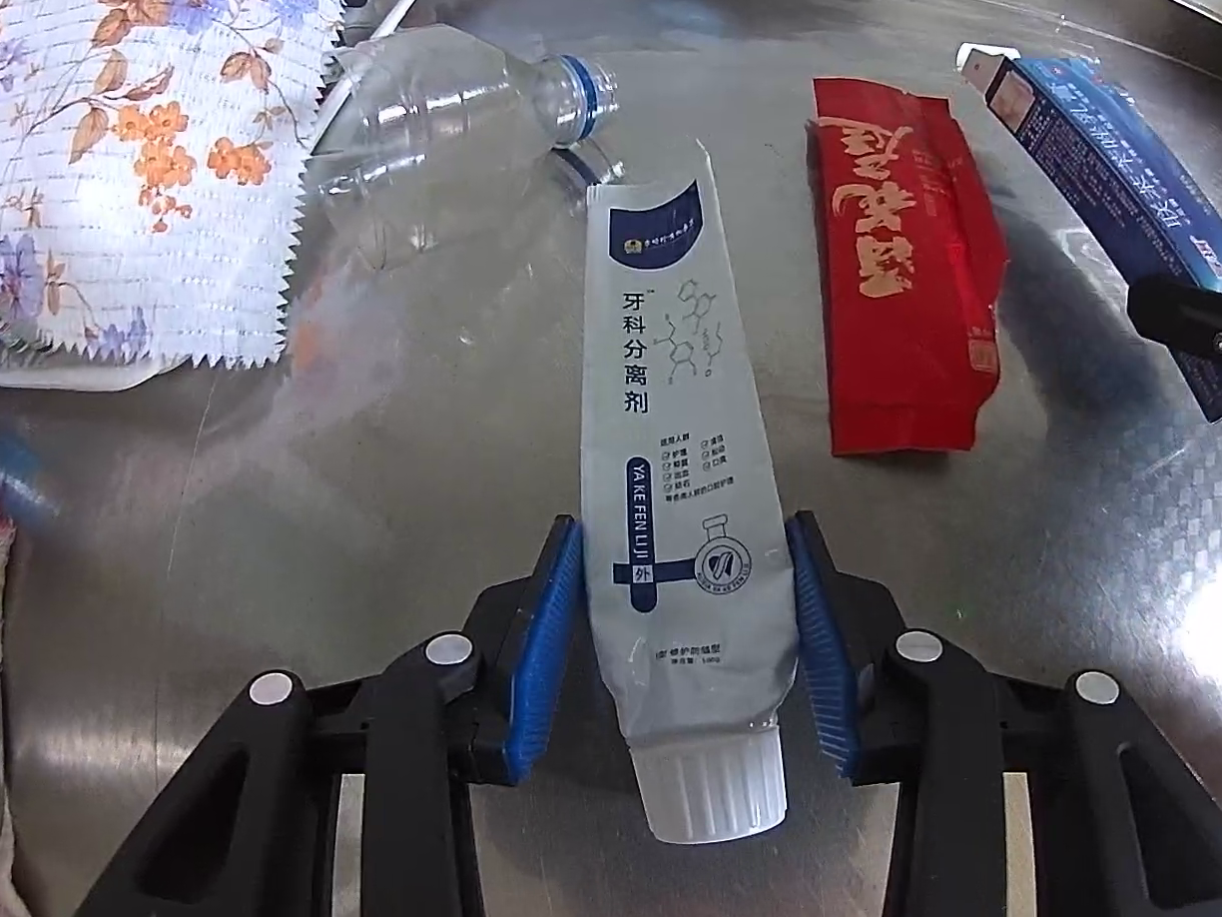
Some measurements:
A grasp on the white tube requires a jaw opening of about 3.9 centimetres.
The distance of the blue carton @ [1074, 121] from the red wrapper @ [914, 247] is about 7.2 centimetres.
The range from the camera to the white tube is 11.3 centimetres.
